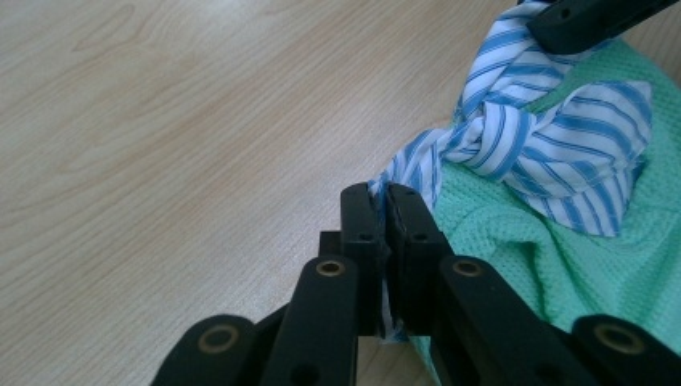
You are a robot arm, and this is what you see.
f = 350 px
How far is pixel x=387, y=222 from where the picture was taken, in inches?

3.7 in.

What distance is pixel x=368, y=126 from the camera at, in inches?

About 6.2 in from the camera.

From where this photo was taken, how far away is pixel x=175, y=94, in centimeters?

It's roughly 15.7 cm from the lens.

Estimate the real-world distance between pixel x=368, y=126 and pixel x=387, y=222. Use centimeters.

7.6 cm or so.

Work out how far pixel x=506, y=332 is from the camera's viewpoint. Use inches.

Its depth is about 2.1 in.

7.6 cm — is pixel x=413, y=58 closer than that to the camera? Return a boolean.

false

